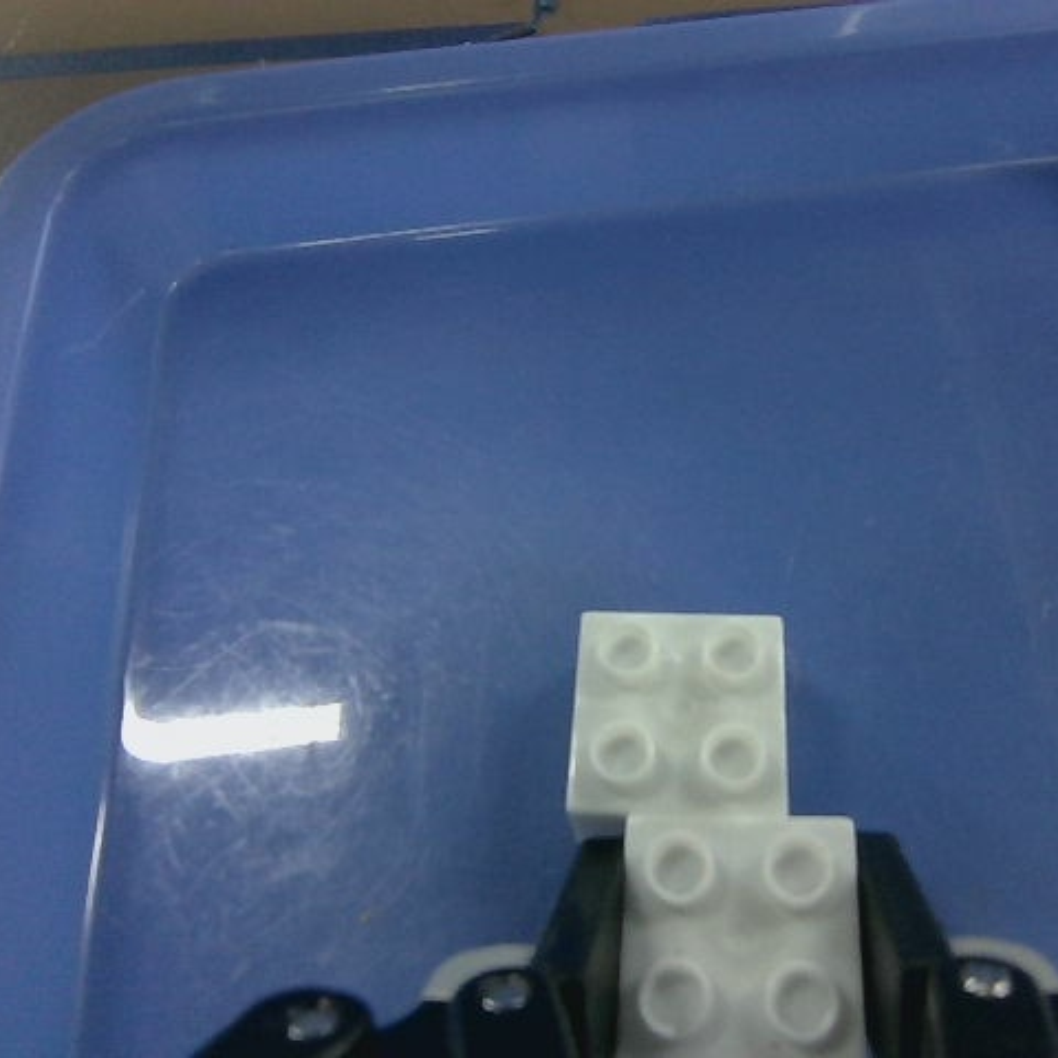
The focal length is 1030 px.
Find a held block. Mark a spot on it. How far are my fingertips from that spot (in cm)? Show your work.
Where the fingertips would meet: pixel (732, 898), depth ≈ 16.0 cm
Held block: pixel (741, 937), depth ≈ 13.3 cm
Forward = object depth - fingertip depth = 13.3 - 16.0 = -2.7 cm
Right of the fingertips ≈ -0.1 cm
Down from the fingertips ≈ -0.4 cm
Straight-line distance = sqrt(forward^2 + right^2 + down^2) = sqrt((-2.7)^2 + (-0.1)^2 + (-0.4)^2) = 2.7 cm
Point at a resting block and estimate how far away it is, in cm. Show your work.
Pixel: (679, 715)
Edges: (574, 719), (785, 719)
Size in the image = 785 - 574 = 211 px
Real size ≈ 3.1 cm
Depth = focal length * real size / size in the image = 1030 * 3.1 / 211 = 15.1 cm
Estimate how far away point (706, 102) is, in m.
0.221
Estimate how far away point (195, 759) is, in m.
0.173
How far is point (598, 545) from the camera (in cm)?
19.1
